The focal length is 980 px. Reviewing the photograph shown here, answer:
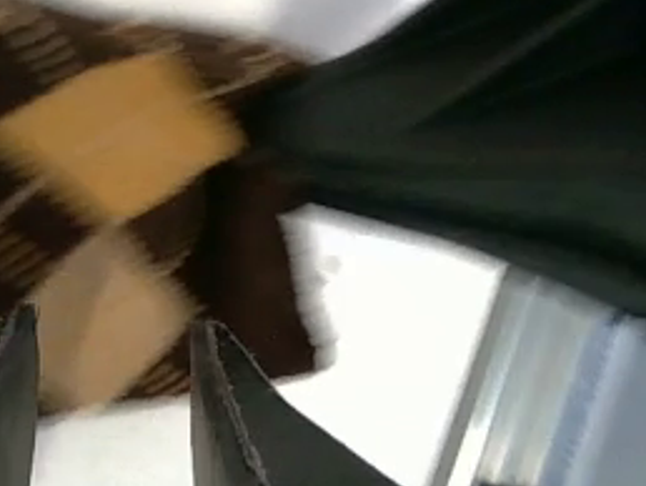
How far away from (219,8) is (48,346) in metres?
0.08

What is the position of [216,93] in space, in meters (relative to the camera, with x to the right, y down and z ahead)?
(-0.020, -0.028, 0.184)

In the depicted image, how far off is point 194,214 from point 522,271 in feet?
0.20

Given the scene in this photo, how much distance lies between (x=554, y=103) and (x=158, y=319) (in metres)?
0.08

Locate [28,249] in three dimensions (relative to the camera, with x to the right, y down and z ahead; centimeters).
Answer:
(-5.1, 0.1, 16.4)

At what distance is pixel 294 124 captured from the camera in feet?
0.61

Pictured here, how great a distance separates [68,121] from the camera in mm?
163

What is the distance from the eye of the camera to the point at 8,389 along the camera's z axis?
0.365ft

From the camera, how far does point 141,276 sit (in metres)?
0.18

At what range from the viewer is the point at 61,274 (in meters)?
0.17

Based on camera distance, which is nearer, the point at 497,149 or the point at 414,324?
the point at 497,149

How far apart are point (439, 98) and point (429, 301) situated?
4.84 inches

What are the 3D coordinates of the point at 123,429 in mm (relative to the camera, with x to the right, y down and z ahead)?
(-43, 40, 207)

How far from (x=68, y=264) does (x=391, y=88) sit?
0.07 meters

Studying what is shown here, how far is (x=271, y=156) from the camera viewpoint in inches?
7.26

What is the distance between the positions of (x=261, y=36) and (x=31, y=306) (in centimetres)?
8.9

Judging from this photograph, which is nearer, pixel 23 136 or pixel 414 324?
pixel 23 136

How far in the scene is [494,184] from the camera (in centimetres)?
16.3

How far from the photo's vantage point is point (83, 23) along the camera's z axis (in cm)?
17.0

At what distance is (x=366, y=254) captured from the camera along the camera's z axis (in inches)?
10.39
